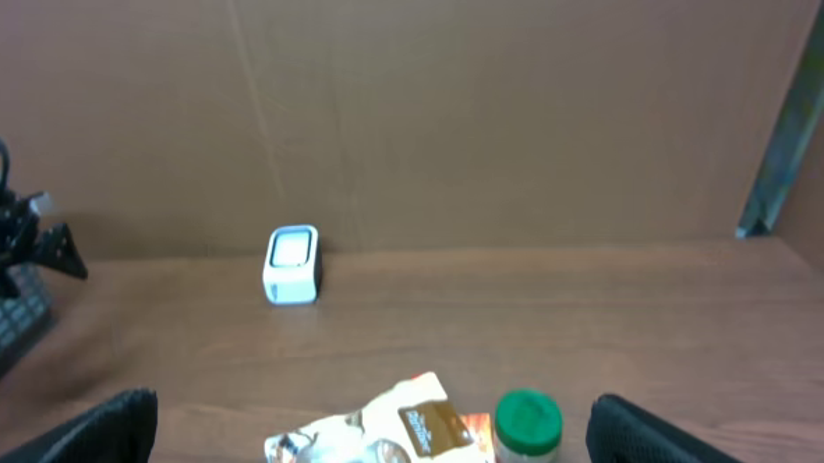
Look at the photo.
Tell me the end-effector-frame translation to the packet seen at column 395, row 452. (in inches) Answer: 0.8 to the right, then 12.7 down, then 10.8 forward
